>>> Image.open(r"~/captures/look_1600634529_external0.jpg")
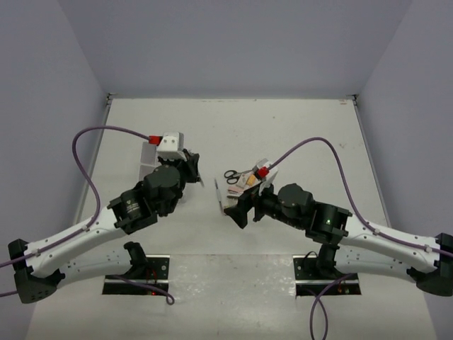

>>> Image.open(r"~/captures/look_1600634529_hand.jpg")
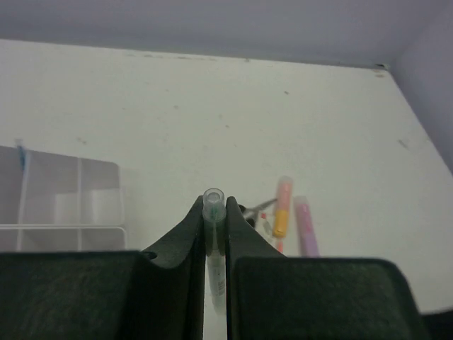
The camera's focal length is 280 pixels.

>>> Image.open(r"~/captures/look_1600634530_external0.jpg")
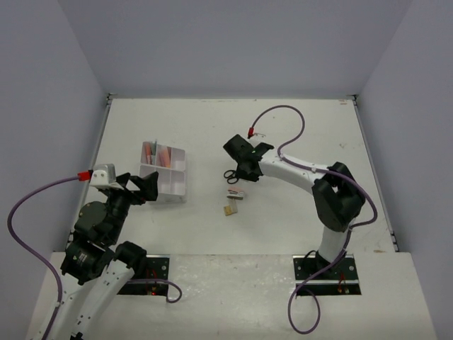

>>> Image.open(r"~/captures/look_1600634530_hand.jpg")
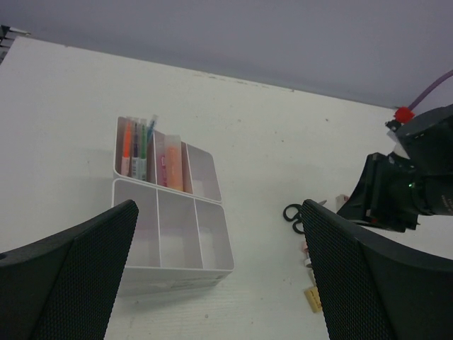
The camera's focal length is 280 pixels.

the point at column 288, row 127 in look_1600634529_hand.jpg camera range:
600 mm
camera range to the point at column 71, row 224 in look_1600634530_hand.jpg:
381 mm
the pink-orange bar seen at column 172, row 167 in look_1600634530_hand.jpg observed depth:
382 mm
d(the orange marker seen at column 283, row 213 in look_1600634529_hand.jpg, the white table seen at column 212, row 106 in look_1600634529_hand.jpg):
264 mm
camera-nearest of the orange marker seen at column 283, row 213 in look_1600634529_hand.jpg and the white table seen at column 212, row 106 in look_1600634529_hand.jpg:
the orange marker
